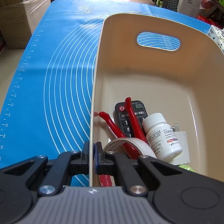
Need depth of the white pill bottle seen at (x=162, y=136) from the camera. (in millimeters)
From the viewpoint of this photo, the white pill bottle seen at (x=162, y=136) is 180 millimeters away.

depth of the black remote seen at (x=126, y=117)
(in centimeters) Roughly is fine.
From where the picture was taken, the black remote seen at (x=126, y=117) is about 23 centimeters away.

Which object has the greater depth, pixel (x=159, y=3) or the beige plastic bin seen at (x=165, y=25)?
Between pixel (x=159, y=3) and the beige plastic bin seen at (x=165, y=25), the more distant from the lens is pixel (x=159, y=3).

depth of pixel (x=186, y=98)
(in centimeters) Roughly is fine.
From the viewpoint of this photo, pixel (x=186, y=98) is 28 centimeters away.

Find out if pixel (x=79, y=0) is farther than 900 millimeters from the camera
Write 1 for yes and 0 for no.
0

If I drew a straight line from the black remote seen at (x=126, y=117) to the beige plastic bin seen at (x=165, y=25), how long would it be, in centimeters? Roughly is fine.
The 3D distance between the black remote seen at (x=126, y=117) and the beige plastic bin seen at (x=165, y=25) comes to 16 centimeters.

